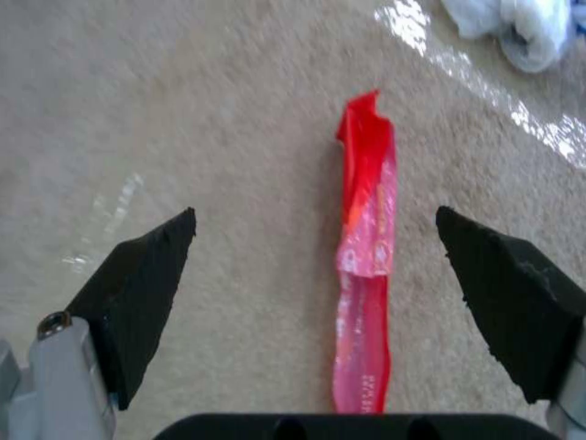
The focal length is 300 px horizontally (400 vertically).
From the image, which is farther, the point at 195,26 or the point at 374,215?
the point at 195,26

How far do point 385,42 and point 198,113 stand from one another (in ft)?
0.65

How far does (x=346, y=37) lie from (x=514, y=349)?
0.28 metres

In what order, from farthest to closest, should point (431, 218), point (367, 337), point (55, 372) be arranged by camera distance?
point (431, 218) > point (367, 337) > point (55, 372)

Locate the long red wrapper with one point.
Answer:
(364, 257)

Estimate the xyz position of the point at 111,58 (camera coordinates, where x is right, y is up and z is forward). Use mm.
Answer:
(-174, 115, 280)

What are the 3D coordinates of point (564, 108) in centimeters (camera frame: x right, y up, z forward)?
(28.8, 8.9, 31.7)

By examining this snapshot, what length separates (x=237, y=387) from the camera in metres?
0.24

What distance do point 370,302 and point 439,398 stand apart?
97 millimetres

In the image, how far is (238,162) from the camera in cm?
27.5

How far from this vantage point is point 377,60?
12.07 inches

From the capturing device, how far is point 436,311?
269 millimetres

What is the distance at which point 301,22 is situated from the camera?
0.31m

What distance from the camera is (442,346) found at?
0.26m

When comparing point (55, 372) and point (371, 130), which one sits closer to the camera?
point (55, 372)

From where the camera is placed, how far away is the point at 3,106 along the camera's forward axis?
0.859ft

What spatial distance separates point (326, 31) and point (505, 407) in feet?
1.02

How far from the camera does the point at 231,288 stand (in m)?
0.26
